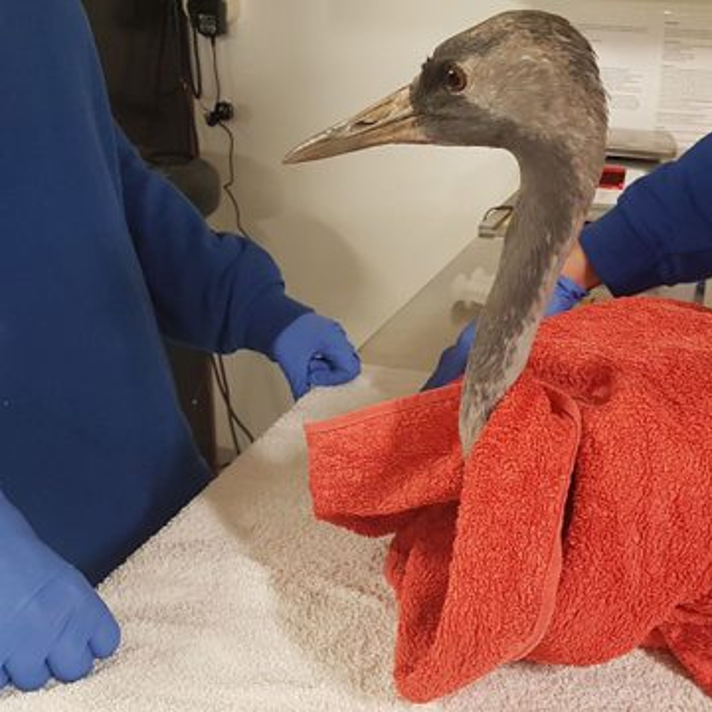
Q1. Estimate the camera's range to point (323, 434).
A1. I'd estimate 4.2 ft.

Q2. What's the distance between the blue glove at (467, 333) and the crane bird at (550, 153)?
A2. approx 1.2 ft

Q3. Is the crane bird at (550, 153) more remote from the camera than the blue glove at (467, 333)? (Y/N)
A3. N

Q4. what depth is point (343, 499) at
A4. 4.2 ft or so.

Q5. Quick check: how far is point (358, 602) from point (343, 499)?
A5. Roughly 0.3 ft.

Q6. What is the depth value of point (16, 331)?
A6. I'd say 4.6 ft.

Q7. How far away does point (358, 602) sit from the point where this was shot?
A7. I'd say 4.2 ft.

